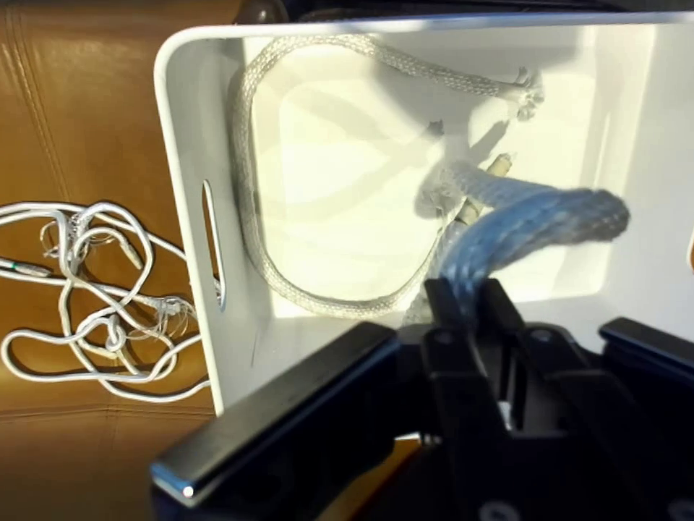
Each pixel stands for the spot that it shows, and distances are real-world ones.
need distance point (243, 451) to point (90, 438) 0.572 metres
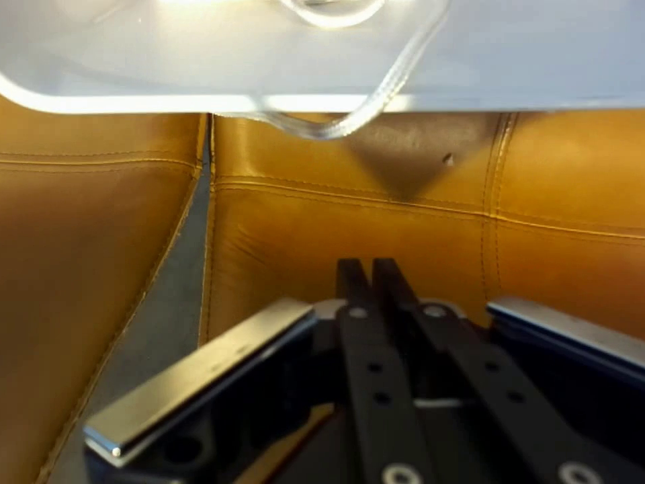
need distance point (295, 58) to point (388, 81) 0.055 metres
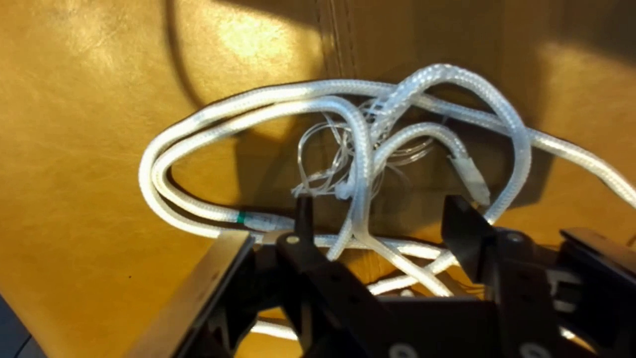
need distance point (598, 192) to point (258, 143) 0.162 metres
